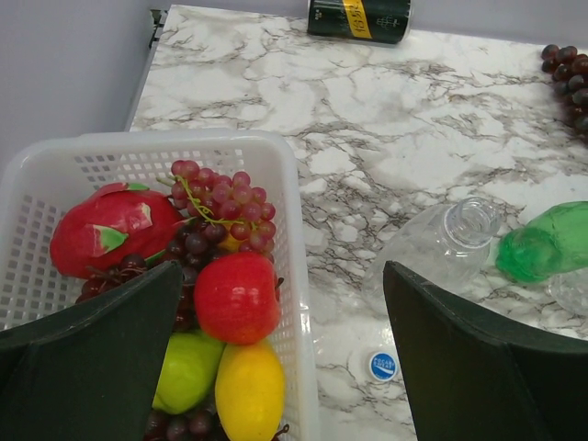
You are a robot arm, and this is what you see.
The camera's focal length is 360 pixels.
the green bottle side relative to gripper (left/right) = right
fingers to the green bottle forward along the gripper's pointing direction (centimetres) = 11.3
